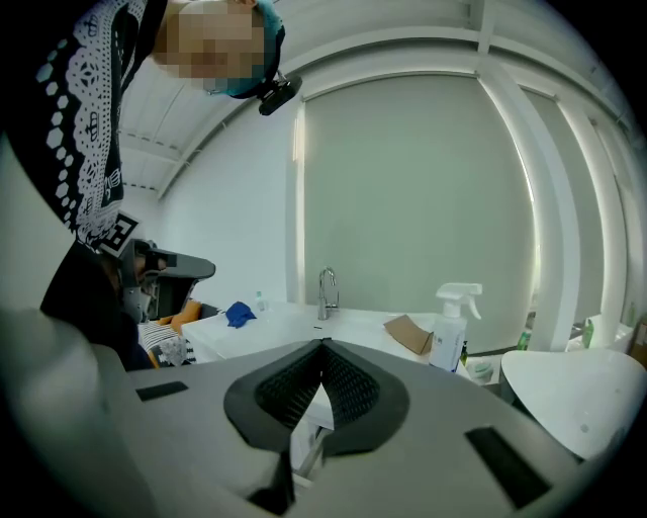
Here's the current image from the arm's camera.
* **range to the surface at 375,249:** 83 centimeters
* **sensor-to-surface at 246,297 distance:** 104 centimeters
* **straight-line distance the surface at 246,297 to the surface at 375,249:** 95 centimeters
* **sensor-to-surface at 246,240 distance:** 102 centimeters
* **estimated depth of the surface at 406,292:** 77 centimeters
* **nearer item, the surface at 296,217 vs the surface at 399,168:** the surface at 399,168
